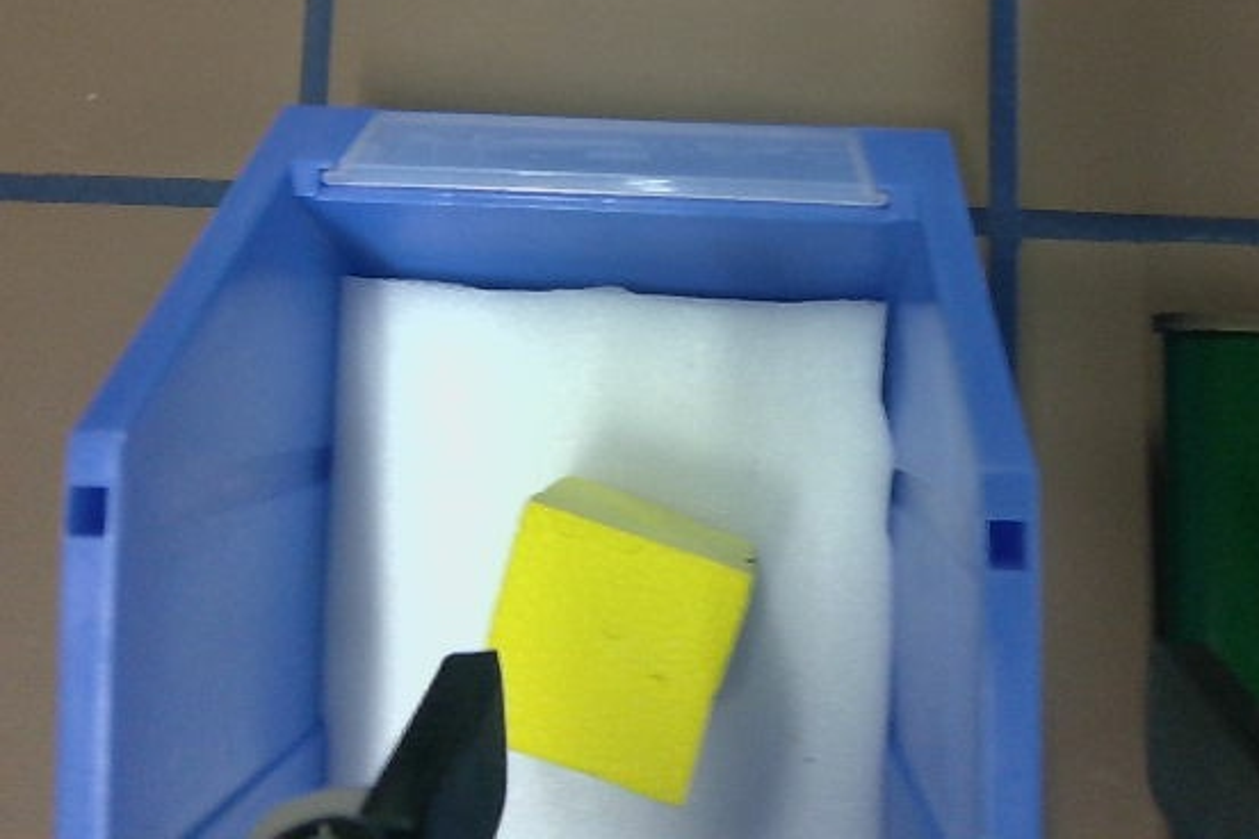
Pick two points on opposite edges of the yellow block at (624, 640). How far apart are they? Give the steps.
True span: about 5.9 cm
Edges: (498, 598), (725, 675)
Span in pixels = sqrt((725 - 498)^2 + (675 - 598)^2) = 240 px
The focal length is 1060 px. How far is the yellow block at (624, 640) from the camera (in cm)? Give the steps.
Distance from the camera = focal length * true span / span in pixels = 1060 * 5.9 / 240 = 26.1 cm
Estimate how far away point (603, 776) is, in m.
0.257
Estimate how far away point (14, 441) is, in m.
0.357
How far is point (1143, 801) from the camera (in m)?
0.345
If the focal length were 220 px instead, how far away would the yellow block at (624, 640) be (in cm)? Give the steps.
Distance from the camera = focal length * true span / span in pixels = 220 * 5.9 / 240 = 5.4 cm
